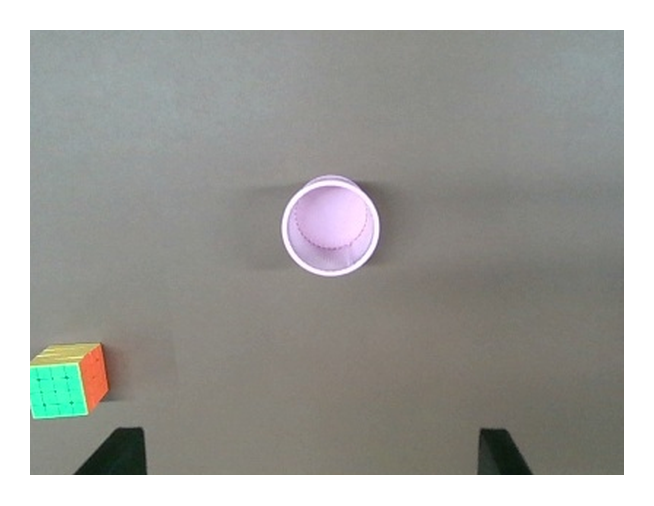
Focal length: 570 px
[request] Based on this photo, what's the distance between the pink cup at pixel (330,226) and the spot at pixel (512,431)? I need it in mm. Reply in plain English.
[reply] It comes to 333 millimetres.
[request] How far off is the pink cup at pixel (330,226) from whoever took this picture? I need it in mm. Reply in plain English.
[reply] About 609 millimetres from the camera.
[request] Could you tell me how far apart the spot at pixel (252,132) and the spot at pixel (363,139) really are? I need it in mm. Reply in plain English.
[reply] I'd say 118 millimetres.
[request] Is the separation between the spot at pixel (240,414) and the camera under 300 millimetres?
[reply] No.
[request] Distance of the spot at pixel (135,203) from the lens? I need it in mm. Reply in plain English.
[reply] Approximately 618 millimetres.
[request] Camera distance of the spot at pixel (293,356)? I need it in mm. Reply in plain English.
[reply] Estimated at 653 millimetres.
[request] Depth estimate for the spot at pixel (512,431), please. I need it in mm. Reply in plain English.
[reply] 671 millimetres from the camera.
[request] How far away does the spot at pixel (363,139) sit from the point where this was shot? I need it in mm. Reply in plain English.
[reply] Close to 601 millimetres.
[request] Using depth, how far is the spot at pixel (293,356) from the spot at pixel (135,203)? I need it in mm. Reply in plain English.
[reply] It's about 244 millimetres.
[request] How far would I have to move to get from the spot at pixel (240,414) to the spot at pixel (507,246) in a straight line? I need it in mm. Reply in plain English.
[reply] Roughly 364 millimetres.
